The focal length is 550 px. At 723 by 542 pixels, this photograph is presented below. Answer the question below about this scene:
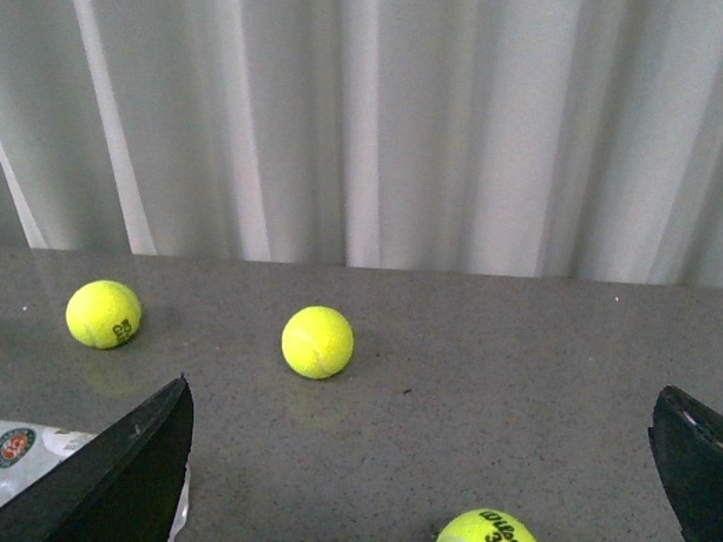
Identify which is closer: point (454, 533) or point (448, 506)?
point (454, 533)

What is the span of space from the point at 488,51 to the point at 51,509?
61.8 cm

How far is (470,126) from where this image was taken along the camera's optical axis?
25.53 inches

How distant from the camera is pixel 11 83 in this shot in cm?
64.3

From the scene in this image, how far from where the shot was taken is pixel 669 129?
0.602 meters

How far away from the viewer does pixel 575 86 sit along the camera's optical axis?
23.16 inches

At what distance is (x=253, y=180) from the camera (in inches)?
26.55

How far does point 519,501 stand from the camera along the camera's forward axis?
410 millimetres

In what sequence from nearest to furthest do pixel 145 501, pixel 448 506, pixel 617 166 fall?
pixel 145 501 < pixel 448 506 < pixel 617 166

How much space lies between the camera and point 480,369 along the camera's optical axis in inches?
21.45

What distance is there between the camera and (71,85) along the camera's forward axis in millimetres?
660

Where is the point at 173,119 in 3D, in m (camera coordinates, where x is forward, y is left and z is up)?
(0.667, 0.227, 0.183)

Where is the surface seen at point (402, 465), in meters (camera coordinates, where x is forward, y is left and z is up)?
(0.440, -0.034, -0.156)

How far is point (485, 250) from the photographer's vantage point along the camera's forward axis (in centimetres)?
71.4

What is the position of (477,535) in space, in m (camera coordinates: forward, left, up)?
(0.318, -0.068, -0.155)

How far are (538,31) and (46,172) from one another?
618 millimetres

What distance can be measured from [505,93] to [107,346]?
50.0cm

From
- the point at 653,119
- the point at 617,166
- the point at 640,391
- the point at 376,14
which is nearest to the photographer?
the point at 640,391

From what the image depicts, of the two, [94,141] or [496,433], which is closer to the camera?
[496,433]

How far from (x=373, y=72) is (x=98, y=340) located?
39.5cm

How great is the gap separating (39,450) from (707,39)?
68.6 cm

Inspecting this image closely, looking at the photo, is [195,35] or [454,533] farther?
[195,35]

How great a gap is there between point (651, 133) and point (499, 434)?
0.391 metres
